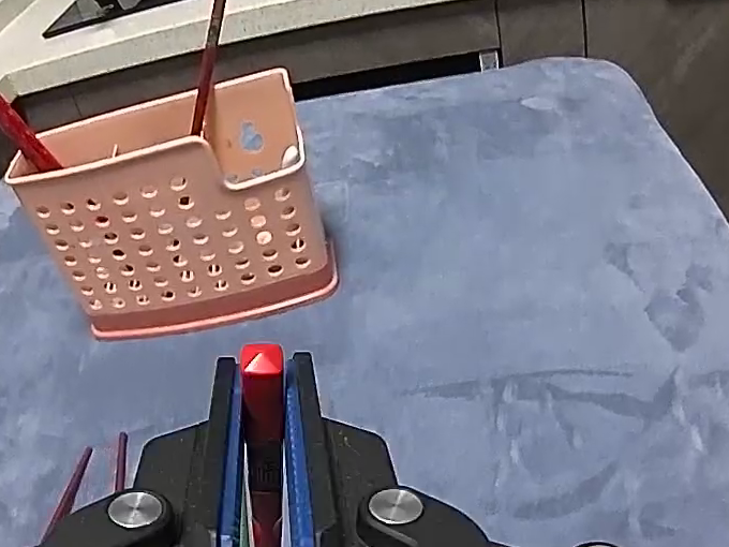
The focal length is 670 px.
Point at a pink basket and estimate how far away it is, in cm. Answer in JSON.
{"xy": [168, 227], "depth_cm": 41.6}
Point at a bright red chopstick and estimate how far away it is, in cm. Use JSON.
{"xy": [2, 112], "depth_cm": 42.1}
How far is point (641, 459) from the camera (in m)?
0.292
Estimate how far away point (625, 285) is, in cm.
38.5
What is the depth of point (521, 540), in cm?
28.3
